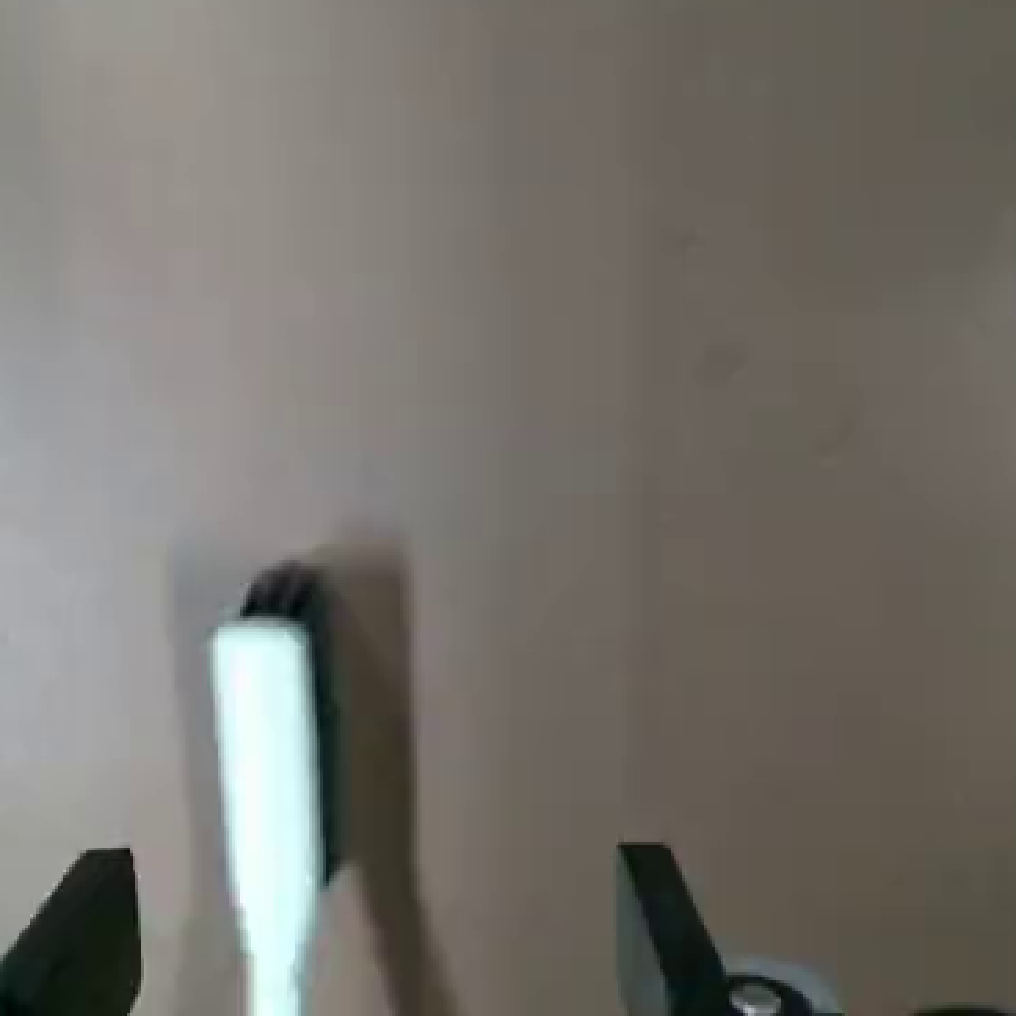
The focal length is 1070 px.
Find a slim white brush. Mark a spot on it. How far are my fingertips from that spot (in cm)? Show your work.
Where the fingertips would meet: pixel (384, 873), depth: about 15.6 cm
Slim white brush: pixel (263, 686), depth: about 42.2 cm
Forward = object depth - fingertip depth = 42.2 - 15.6 = 26.6 cm
Right of the fingertips: about -6.2 cm
Down from the fingertips: about 1.9 cm
Distance = sqrt(forward^2 + right^2 + down^2) = sqrt(26.6^2 + (-6.2)^2 + 1.9^2) = 27.4 cm
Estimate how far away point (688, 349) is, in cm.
41.9
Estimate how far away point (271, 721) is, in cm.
42.7
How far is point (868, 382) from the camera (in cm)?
41.2
